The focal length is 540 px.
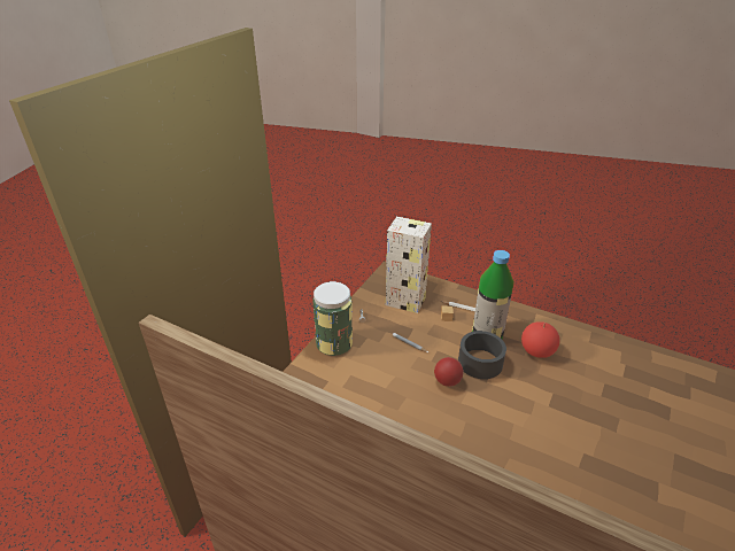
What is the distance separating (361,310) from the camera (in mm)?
1240

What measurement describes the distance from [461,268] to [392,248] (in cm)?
162.3

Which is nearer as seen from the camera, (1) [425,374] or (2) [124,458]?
(1) [425,374]

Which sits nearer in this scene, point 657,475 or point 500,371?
point 657,475

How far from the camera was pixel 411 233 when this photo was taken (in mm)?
1134

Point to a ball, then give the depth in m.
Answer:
[448, 371], 1.034 m

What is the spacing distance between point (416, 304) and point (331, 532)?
57.1 centimetres

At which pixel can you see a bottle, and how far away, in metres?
[494, 296], 1.084 metres

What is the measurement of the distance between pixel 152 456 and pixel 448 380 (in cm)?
83.6

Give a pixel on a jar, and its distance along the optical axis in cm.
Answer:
[333,318], 106.8 cm

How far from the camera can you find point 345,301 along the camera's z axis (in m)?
1.061

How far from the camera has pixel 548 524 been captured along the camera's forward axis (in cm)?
52.7

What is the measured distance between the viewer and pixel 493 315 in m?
1.111

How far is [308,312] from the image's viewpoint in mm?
2454

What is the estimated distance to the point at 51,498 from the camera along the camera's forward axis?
1.720 metres

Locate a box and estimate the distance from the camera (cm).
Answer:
(407,263), 117.6 cm

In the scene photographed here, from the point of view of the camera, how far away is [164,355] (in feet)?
2.420

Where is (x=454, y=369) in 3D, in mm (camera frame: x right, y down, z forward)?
(166, 180, 1036)

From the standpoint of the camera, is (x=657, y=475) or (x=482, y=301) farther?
(x=482, y=301)

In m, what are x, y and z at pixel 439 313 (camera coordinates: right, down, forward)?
(0.166, 0.089, 1.246)

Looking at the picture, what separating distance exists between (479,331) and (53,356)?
1.900 m
